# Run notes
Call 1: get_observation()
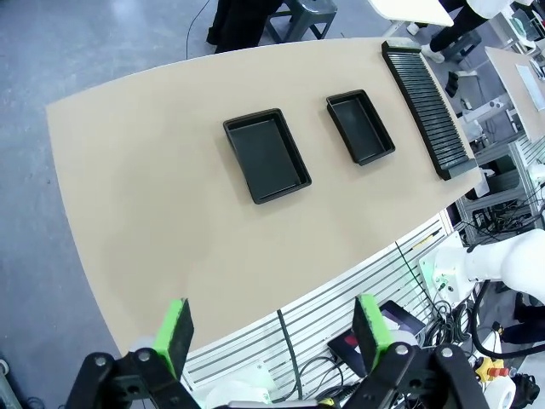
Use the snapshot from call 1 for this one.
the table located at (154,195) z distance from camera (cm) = 57.1
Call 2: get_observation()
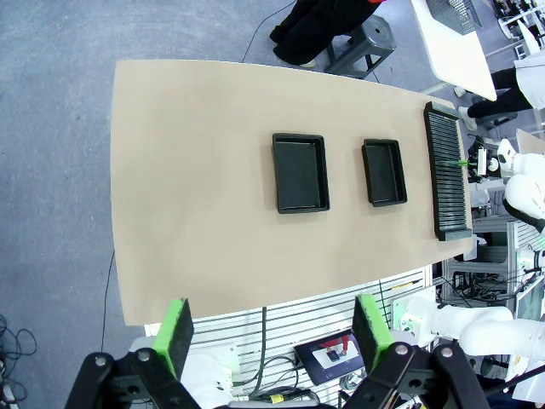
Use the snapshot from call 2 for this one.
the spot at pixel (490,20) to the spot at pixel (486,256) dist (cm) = 402.7
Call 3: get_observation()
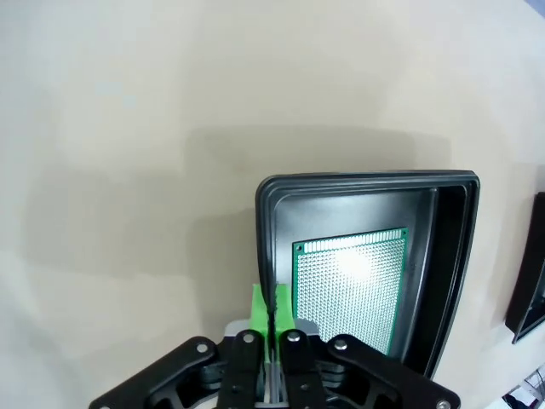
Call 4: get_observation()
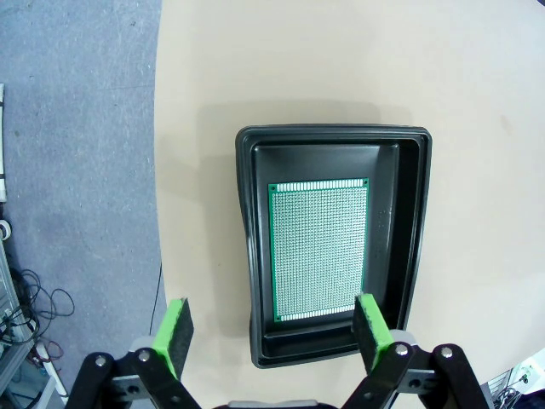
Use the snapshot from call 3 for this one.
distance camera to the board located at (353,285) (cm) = 17.3
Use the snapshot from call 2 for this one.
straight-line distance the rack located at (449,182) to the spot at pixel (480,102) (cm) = 207.0
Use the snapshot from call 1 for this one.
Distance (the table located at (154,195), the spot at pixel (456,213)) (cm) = 212.0
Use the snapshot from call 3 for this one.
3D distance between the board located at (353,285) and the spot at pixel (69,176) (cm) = 17.2
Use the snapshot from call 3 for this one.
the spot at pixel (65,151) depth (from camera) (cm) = 13.5
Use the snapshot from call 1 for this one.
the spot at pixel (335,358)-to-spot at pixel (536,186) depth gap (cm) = 59.1
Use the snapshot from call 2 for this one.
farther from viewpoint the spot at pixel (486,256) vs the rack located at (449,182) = spot at pixel (486,256)
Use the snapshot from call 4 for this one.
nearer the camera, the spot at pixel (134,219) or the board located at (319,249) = board located at (319,249)
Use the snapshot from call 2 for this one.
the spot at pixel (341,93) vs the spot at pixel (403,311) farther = spot at pixel (403,311)
